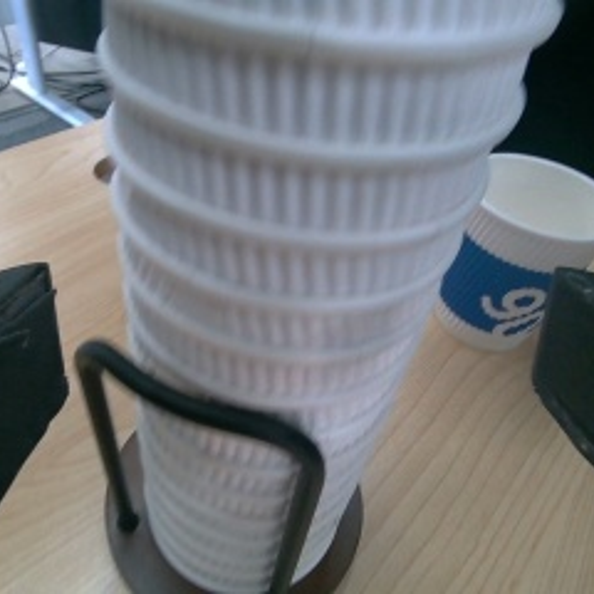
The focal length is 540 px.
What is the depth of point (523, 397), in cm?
29.3
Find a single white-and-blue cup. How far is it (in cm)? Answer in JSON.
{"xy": [525, 266], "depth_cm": 26.2}
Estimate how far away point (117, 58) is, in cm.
8.4
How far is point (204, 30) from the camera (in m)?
0.068
